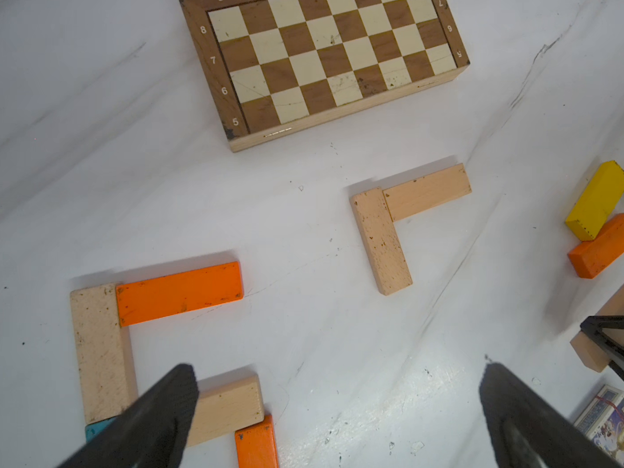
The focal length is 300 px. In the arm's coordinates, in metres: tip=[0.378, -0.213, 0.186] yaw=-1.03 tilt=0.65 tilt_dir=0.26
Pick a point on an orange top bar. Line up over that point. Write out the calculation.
Orange top bar: at (253, 439)
Going straight down, the gripper lands at: (300, 305)
Gap right in the picture ≈ -0.036 m
Gap up in the picture ≈ -0.091 m
Picture right, in the arm's axes = (cos(yaw), sin(yaw)) = (cos(-1.03), sin(-1.03)) = (0.515, -0.857)
Picture up, in the arm's axes = (-sin(yaw), cos(yaw)) = (0.857, 0.515)
Move = gap right × picture right + gap up × picture up = -0.036 × (0.515, -0.857) + (-0.091) × (0.857, 0.515) = (-0.097, -0.016) m
Goal = tip + move = (0.378, -0.213) + (-0.097, -0.016) = (0.281, -0.229) m
Distance to move = √((-0.097)² + (-0.016)²) = 0.098 m
Lined up before the move (within 0.02 m)? 0.098 ≥ 0.02, so no
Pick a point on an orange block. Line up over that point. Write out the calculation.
Orange block: at (164, 296)
Going straight down, the gripper lands at: (300, 305)
Gap right in the picture ≈ -0.106 m
Gap up in the picture ≈ 0.011 m
Picture right, in the arm's axes = (cos(yaw), sin(yaw)) = (cos(-1.03), sin(-1.03)) = (0.515, -0.857)
Picture up, in the arm's axes = (-sin(yaw), cos(yaw)) = (0.857, 0.515)
Move = gap right × picture right + gap up × picture up = -0.106 × (0.515, -0.857) + 0.011 × (0.857, 0.515) = (-0.045, 0.097) m
Goal = tip + move = (0.378, -0.213) + (-0.045, 0.097) = (0.333, -0.116) m
Distance to move = √((-0.045)² + 0.097²) = 0.107 m
Lined up before the move (within 0.02 m)? 0.107 ≥ 0.02, so no
